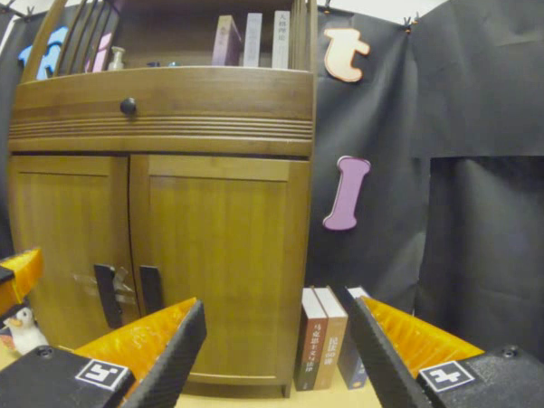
How much larger is the depth of point (326, 250) than that of point (162, 306)? (in centimeters) No need to be exact. Roughly 60 cm.
How much larger is the depth of point (302, 112) than that of point (198, 313)? (in centimeters) No need to be exact. Roughly 27 cm.
How much larger is the depth of point (430, 316) than that of point (469, 243)? (in centimeters) No need to be exact. Roughly 24 cm.
How long would a straight line from point (326, 250) to point (198, 313) be? (in centimeters) No need to be exact. Roughly 93 cm.
From where this photo was taken, how far away is point (416, 31)? (in centimeters) No need to be exact. Roughly 95 cm.
How far is point (302, 112) away from point (469, 243)? (in centimeters) No need to be exact. Roughly 69 cm.
